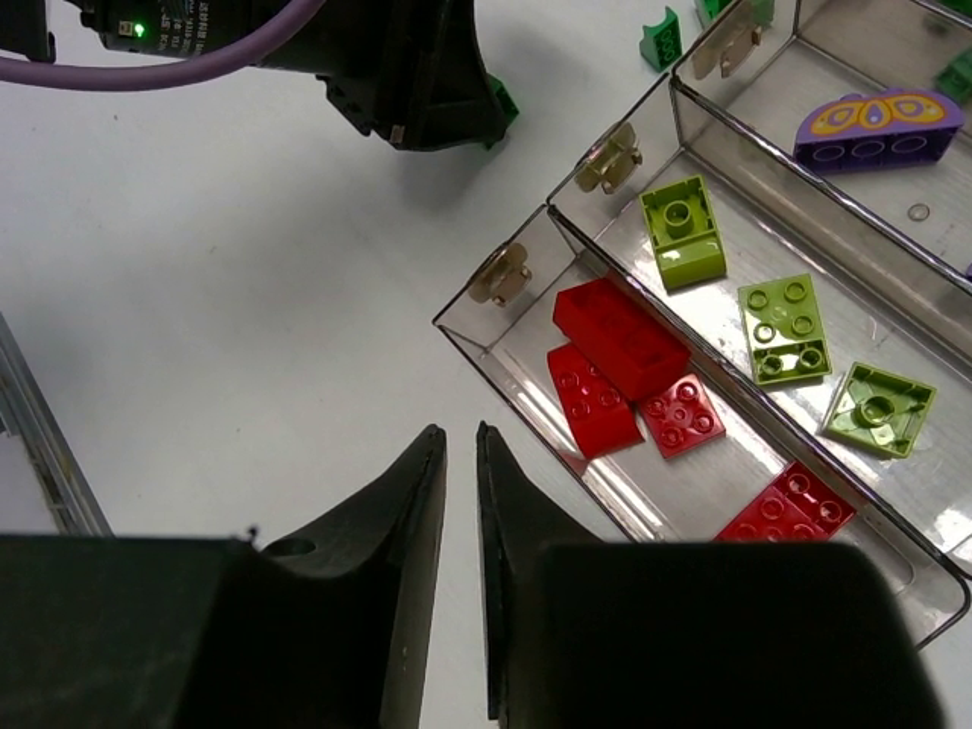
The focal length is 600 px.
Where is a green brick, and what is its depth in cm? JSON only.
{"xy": [781, 315], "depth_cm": 27.3}
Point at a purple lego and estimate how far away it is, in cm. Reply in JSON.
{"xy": [896, 128], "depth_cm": 25.6}
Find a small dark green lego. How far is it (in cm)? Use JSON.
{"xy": [659, 46], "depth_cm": 32.3}
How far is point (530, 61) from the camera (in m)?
0.373
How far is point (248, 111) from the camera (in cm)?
46.5
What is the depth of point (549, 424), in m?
0.328
